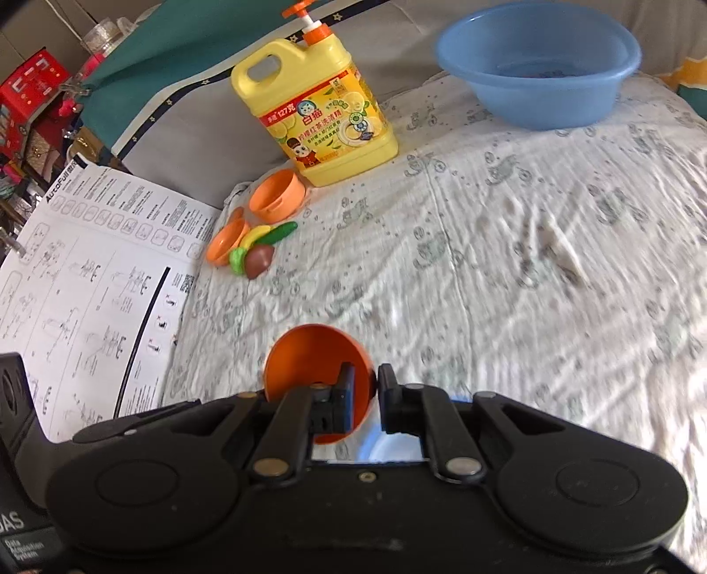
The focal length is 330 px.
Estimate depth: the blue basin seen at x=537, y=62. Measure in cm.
Close to 37.3 centimeters.
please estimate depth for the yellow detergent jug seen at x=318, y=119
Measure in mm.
Roughly 377 millimeters from the viewpoint.
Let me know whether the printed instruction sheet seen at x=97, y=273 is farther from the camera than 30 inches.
Nope
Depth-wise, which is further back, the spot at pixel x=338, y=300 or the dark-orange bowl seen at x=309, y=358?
The spot at pixel x=338, y=300 sits farther back.
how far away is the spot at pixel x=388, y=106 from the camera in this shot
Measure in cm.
Roughly 46.3 centimeters.
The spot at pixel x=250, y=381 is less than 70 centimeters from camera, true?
Yep
